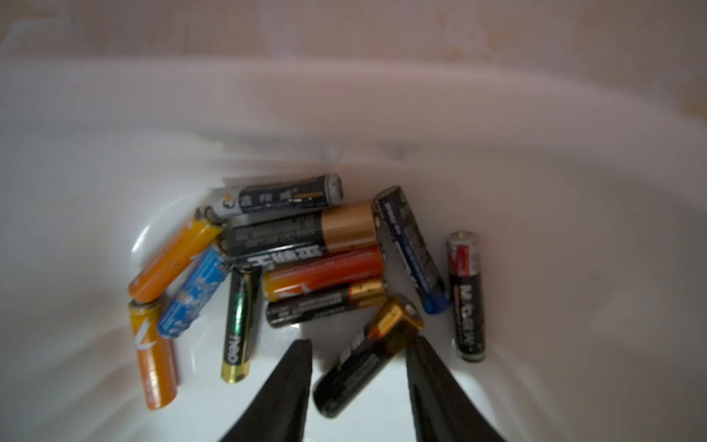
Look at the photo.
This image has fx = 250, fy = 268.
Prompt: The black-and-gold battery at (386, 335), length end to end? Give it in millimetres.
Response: 52

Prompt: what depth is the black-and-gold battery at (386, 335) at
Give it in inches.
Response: 3.4

